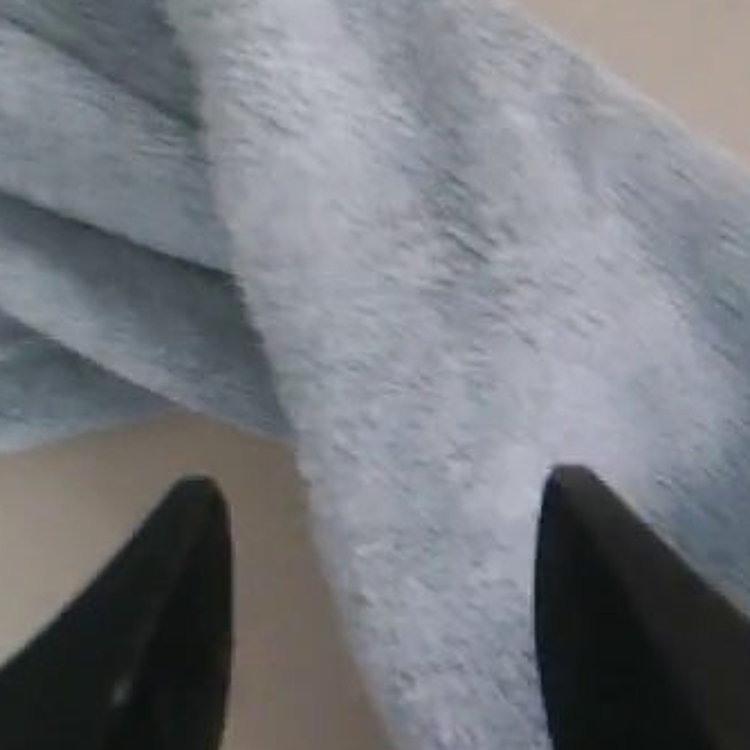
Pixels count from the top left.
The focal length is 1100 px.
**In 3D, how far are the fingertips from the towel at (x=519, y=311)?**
0.09 m.

